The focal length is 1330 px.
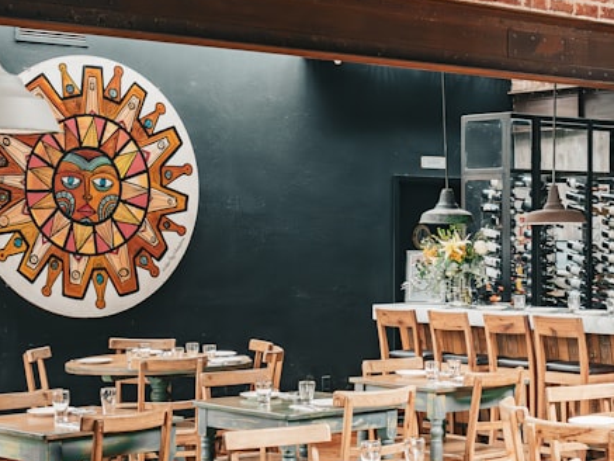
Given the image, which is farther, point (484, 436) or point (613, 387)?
point (484, 436)

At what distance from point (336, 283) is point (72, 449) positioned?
21.4 ft

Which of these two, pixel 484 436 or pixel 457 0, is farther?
pixel 484 436

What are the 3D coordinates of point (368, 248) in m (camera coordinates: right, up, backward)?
(0.58, -0.16, -12.39)

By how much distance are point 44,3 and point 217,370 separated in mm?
4025

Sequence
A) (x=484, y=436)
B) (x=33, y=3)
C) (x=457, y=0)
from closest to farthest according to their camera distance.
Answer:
(x=33, y=3) → (x=457, y=0) → (x=484, y=436)

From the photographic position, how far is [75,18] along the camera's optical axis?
6114mm

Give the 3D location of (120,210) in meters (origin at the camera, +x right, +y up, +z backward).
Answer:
(-1.50, 0.16, -10.84)

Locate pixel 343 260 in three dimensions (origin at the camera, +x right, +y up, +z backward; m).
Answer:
(0.34, -0.28, -12.23)

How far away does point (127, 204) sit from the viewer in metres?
10.9

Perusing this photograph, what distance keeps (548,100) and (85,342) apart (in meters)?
4.81

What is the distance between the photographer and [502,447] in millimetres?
7873

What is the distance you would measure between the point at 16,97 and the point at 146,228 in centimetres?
692

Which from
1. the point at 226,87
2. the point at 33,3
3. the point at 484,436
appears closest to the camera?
the point at 33,3

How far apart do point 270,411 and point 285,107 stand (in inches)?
227

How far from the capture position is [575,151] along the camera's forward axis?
12.0 m

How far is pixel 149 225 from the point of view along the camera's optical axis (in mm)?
11002

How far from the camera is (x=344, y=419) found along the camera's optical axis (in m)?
6.12

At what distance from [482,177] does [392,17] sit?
505 cm

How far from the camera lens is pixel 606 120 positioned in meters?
12.0

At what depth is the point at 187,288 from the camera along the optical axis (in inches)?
443

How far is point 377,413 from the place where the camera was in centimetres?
655
